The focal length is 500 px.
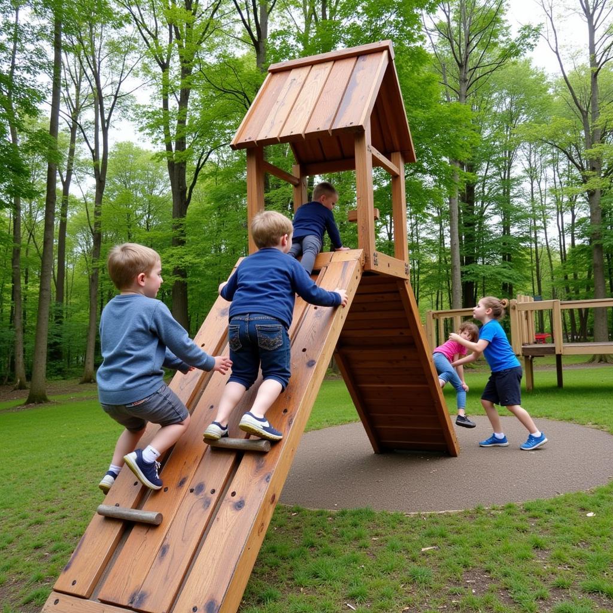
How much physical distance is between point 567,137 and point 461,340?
58.6 feet

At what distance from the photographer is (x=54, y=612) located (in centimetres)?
244

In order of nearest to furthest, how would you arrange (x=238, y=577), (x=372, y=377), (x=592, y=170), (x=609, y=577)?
(x=238, y=577), (x=609, y=577), (x=372, y=377), (x=592, y=170)

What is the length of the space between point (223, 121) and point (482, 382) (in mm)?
10693

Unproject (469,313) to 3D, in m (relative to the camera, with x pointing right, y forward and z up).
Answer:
(3.62, 10.99, -0.15)

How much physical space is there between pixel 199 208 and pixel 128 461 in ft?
60.2

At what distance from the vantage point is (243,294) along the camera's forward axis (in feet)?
10.0

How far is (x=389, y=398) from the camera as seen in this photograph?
231 inches

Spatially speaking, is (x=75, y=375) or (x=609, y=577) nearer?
(x=609, y=577)

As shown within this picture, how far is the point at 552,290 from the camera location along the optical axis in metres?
32.6

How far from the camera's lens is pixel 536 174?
95.5 feet

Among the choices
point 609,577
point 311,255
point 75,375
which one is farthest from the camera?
point 75,375

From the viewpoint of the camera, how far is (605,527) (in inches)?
139

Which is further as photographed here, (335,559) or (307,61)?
(307,61)

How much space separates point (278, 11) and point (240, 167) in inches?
268

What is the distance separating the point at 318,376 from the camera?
10.7 feet

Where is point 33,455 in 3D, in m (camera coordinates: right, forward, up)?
(-4.27, 7.73, -2.33)

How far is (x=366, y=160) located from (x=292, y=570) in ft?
10.3

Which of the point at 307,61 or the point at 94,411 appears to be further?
the point at 94,411

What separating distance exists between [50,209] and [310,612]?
1571 centimetres

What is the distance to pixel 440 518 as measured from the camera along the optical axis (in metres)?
3.96

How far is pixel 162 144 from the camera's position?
17.3 metres

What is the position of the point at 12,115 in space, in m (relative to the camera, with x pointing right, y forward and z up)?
(-7.15, 12.06, 4.66)
